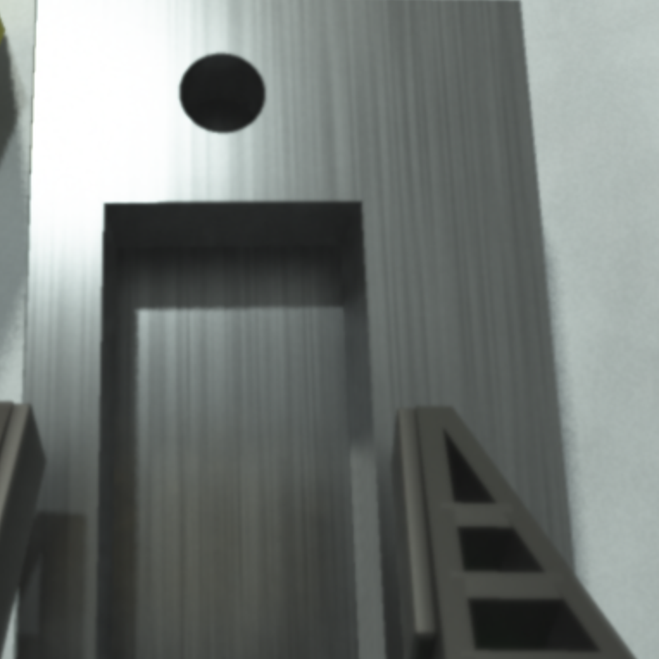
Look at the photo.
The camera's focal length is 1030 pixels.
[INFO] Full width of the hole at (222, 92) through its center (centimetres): 1.4
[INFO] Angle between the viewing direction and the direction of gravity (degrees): 13
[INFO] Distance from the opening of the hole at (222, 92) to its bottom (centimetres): 1.8
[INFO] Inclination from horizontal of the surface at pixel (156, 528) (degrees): 0
